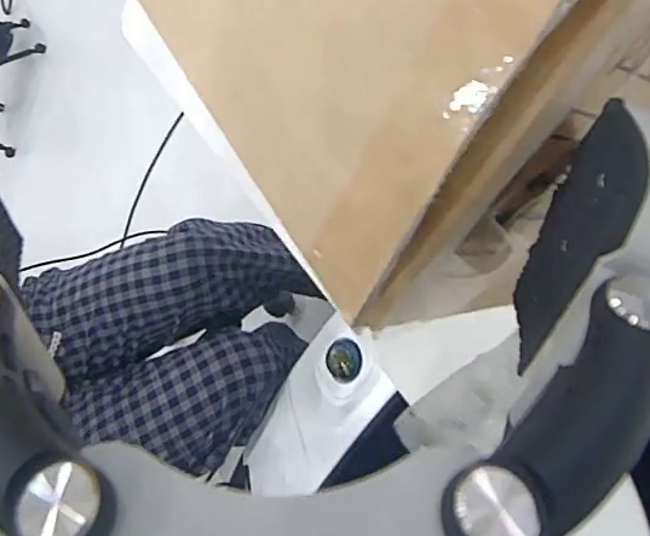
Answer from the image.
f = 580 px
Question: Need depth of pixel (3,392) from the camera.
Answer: Approximately 7 centimeters.

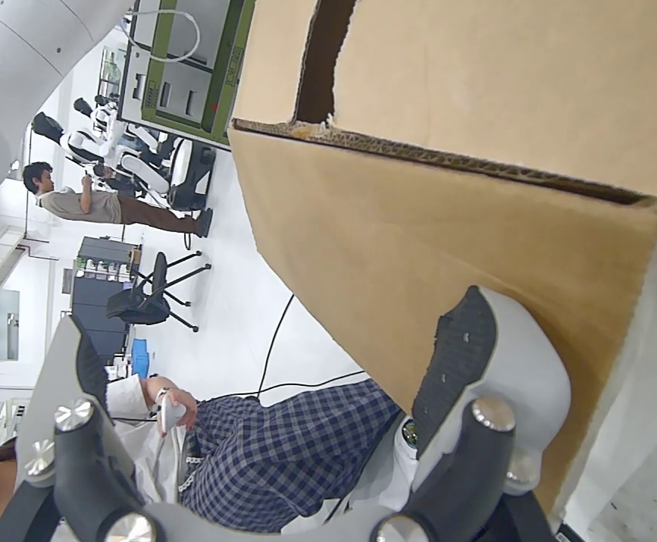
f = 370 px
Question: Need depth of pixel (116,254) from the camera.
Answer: Approximately 461 centimeters.

